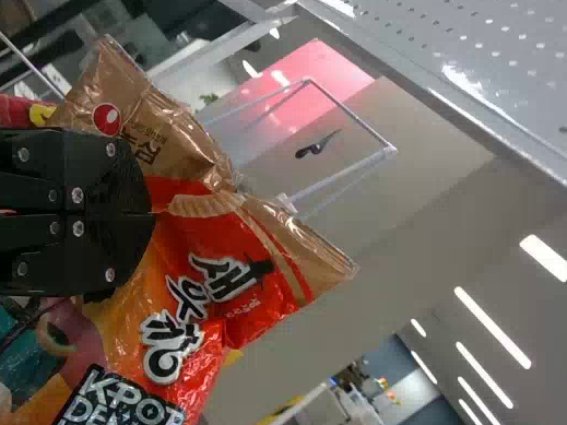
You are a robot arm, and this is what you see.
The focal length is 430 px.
1. What's the depth of pixel (484, 188) in this frame?
1.53 meters
2. Judging from the image, how far is pixel (384, 298) from pixel (385, 268)?
0.21 meters
3. What is the depth value of pixel (389, 232)?
1.42 meters
4. Compute the depth of pixel (327, 340) in camera coordinates.
1.70 meters
5. does the camera sit more than 0.3 meters from pixel (239, 337)
Write 1 for yes and 0 for no.
0
6. closest to cam between pixel (385, 268) and pixel (113, 373)?
pixel (113, 373)
7. What is the distance between the camera and pixel (384, 298)?
1.71 meters
